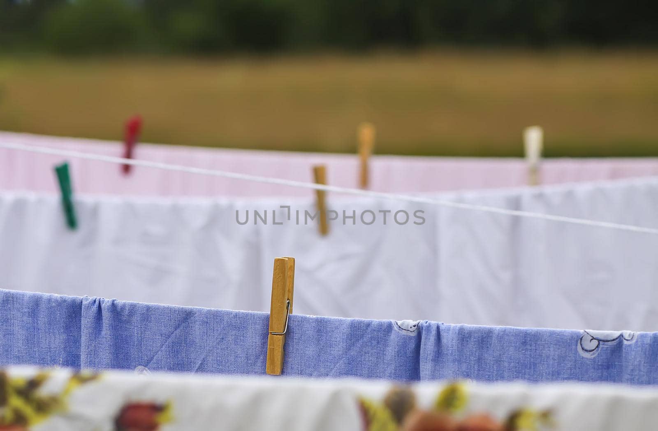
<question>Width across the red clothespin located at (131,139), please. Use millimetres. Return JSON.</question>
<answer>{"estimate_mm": 13}</answer>
